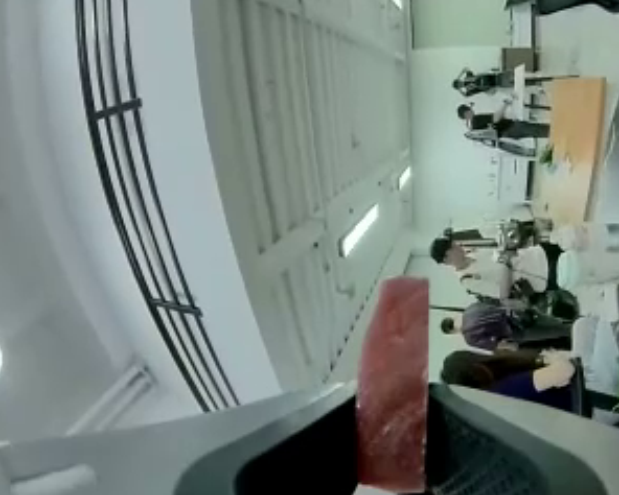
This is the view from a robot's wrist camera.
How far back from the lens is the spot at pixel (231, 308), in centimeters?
The camera is 213.4 cm from the spot at pixel (231, 308).
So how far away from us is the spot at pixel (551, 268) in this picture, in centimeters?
The camera is 174.8 cm from the spot at pixel (551, 268).
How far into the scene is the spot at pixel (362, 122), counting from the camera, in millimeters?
Roughly 4373 mm from the viewpoint.
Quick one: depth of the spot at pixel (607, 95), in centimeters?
I'd estimate 101.4 cm.
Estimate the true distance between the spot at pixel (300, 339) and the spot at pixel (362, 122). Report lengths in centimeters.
~310.9 cm
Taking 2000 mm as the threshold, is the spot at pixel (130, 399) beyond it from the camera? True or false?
True
